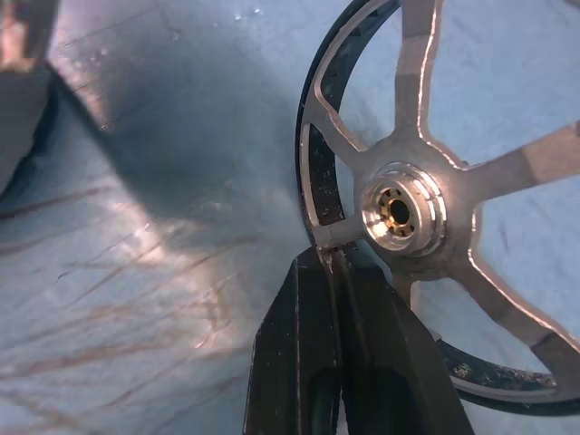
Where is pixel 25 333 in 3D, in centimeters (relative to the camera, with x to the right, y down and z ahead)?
(-7.0, 3.1, 9.5)

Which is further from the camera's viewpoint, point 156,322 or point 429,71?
point 156,322

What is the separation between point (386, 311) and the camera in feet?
0.223

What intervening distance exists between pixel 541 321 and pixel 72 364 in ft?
0.359

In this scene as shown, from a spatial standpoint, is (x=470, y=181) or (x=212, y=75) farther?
(x=212, y=75)

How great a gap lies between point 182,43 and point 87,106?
0.041 metres

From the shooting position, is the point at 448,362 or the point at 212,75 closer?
the point at 448,362

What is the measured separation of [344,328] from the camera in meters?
0.069

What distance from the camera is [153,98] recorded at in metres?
0.122

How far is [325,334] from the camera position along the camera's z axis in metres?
0.064

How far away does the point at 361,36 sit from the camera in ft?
0.279

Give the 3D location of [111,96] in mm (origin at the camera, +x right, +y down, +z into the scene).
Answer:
(-59, -41, 119)

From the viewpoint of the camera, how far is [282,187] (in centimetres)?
11.9

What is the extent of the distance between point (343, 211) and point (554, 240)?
88 millimetres

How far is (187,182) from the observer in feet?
0.376

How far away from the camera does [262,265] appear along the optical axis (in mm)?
111

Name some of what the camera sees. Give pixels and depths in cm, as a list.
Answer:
- spoked rotor (399, 209): 7.6 cm

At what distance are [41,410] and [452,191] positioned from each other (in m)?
0.111
